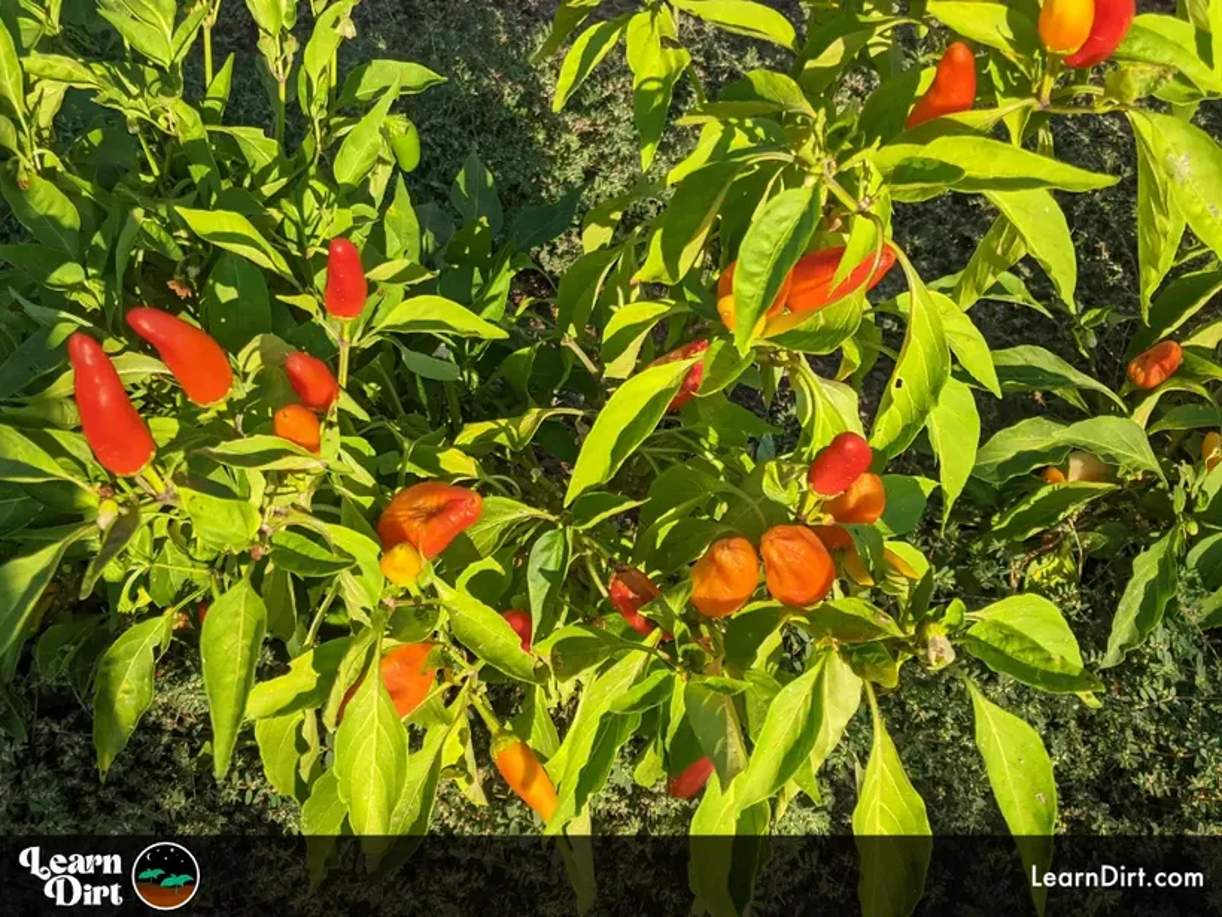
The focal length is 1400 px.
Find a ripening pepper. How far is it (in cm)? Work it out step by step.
Location: (108, 410)
Edge pixels: (75, 333), (134, 473)
Apparent size = sqrt((134 - 75)**2 + (473 - 333)**2) = 152 px
Actual size ~ 5.1 cm
Distance from the camera = focal length * actual size / apparent size = 1400 * 5.1 / 152 = 47.0 cm
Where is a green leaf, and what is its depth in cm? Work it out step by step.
Location: (912, 375)
Edge pixels: (891, 457), (929, 291)
Apparent size = sqrt((929 - 891)**2 + (457 - 291)**2) = 170 px
Actual size ~ 6.1 cm
Distance from the camera = focal length * actual size / apparent size = 1400 * 6.1 / 170 = 50.2 cm
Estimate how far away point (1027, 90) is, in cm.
49.4
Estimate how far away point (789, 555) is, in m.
0.501
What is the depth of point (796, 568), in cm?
50.1
